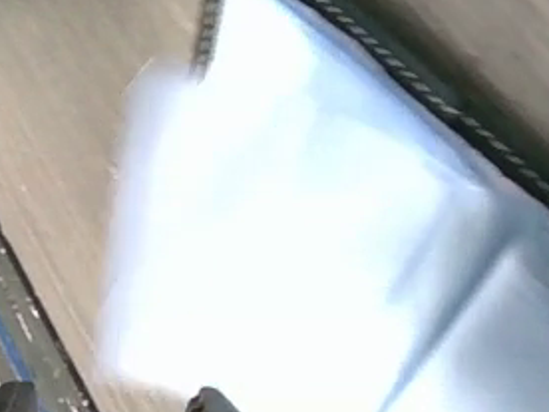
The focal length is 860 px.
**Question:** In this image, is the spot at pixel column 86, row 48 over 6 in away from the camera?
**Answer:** Yes.

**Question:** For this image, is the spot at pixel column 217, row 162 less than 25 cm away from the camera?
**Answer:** Yes.

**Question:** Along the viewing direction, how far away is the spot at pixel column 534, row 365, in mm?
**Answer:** 130 mm.

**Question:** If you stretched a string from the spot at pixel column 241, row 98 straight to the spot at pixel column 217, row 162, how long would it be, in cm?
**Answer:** 1.9 cm.

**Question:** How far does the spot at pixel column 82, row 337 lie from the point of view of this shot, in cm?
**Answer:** 31.6 cm.

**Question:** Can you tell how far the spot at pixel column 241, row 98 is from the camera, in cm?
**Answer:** 16.5 cm.

